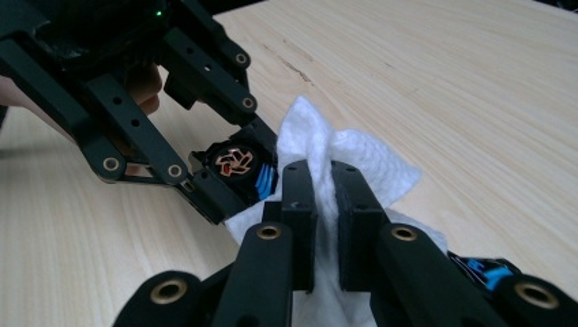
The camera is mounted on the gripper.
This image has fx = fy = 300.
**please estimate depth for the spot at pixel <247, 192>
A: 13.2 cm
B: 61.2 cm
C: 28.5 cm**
A

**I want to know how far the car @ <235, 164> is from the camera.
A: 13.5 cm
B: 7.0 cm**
A

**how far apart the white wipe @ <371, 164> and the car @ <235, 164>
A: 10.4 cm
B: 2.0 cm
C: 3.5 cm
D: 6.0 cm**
D

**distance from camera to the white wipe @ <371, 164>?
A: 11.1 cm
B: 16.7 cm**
A

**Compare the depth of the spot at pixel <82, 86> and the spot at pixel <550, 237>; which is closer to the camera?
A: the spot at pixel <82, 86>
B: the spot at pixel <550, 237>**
A

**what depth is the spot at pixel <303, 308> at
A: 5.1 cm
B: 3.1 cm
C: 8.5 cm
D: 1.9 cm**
C

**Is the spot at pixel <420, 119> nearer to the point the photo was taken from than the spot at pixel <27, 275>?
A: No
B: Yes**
A

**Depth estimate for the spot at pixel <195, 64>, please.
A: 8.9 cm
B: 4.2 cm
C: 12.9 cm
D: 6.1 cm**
C

